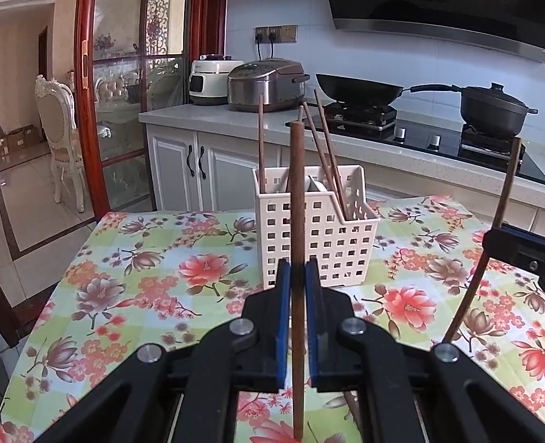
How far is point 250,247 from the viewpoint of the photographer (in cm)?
48.9

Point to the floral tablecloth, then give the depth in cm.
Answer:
(145, 274), 41.8 cm

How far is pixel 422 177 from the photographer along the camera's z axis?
2.151ft

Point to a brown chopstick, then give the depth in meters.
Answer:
(297, 216), 0.121 meters

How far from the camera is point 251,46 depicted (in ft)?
4.656

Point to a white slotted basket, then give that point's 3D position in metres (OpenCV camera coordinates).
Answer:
(319, 235), at (0.055, 0.017, 0.348)

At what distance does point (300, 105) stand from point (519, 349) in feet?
4.045

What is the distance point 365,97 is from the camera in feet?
2.803

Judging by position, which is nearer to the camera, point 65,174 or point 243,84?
point 243,84

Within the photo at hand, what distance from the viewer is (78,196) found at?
2.063m

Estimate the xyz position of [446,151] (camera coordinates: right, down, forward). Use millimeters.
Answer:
(466, -180, 689)

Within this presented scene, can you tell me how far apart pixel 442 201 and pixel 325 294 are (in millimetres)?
661

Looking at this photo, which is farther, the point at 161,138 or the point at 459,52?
the point at 161,138

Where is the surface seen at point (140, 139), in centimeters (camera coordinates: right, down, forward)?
(-72.1, -42.3, 146.1)

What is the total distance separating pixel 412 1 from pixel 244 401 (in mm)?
1215

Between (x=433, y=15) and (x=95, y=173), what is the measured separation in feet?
5.247

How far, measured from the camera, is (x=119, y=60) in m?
1.177

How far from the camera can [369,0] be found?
865 millimetres

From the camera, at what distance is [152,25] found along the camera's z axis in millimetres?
1244

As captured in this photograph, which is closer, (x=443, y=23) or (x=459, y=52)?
(x=443, y=23)
